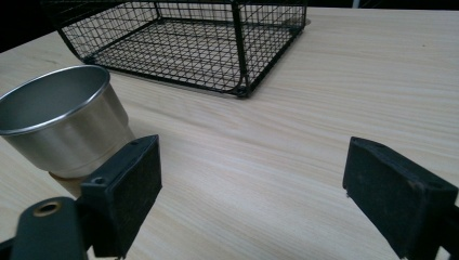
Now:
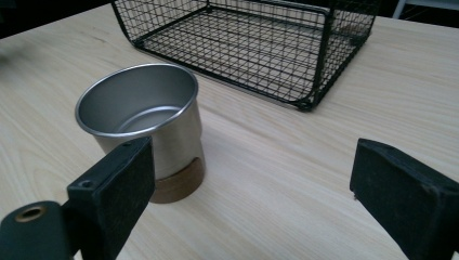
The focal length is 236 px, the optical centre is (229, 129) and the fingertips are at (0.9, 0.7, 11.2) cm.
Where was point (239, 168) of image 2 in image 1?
[177, 158]
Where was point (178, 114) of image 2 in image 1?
[87, 102]
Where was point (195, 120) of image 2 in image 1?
[111, 109]
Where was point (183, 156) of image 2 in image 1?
[108, 147]
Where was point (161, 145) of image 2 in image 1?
[80, 135]
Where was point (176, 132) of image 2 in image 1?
[93, 122]
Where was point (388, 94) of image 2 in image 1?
[321, 73]
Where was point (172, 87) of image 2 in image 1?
[92, 86]
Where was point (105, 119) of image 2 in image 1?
[22, 121]
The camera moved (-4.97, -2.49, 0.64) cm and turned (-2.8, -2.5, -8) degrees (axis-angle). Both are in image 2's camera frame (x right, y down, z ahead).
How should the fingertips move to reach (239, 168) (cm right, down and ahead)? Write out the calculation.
Match in image 1: (177, 158)
Lens distortion: small
Corrected for the turn = (177, 158) rotated by (2.8, 2.5, 8) degrees = (185, 139)
Disparity in x = 185 - 239 = -54 px
Pixels from centre = 185 - 229 = -44 px
Depth = (focal length * move right - pixels from centre * move ahead) / disparity = (236 * (-4.97) - (-44) * 0.64) / (-54) = (-1172.92 - (-28.16)) / (-54) = -1144.76 / (-54) = 21.2 cm
Right of the camera = (x - centre x) * depth / focal length = (239 - 229) * 21.2 / 236 = 0.9 cm
Down from the camera = (y - centre y) * depth / focal length = (168 - 129) * 21.2 / 236 = 3.5 cm
From the fingertips = (right, down, depth) - fingertips = (0.9, 3.5, 21.2) - (0.9, 0.7, 11.2) = (0.0, 2.8, 10.0) cm
Is that point where the fingertips would close? no
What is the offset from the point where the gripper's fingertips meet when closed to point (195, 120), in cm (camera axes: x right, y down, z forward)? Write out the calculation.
Match in image 1: (111, 109)
Lens distortion: small
Corrected for the turn = (111, 109) rotated by (2.8, 2.5, 8) degrees = (127, 83)
Disparity in x = 127 - 195 = -68 px
Pixels from centre = 127 - 229 = -102 px
Depth = (focal length * move right - pixels from centre * move ahead) / disparity = (236 * (-4.97) - (-102) * 0.64) / (-68) = (-1172.92 - (-65.28)) / (-68) = -1107.64 / (-68) = 16.3 cm
Right of the camera = (x - centre x) * depth / focal length = (195 - 229) * 16.3 / 236 = -2.3 cm
Down from the camera = (y - centre y) * depth / focal length = (120 - 129) * 16.3 / 236 = -0.6 cm
From the fingertips = (right, down, depth) - fingertips = (-2.3, -0.6, 16.3) - (0.9, 0.7, 11.2) = (-3.2, -1.3, 5.1) cm
Is that point where the fingertips would close? no
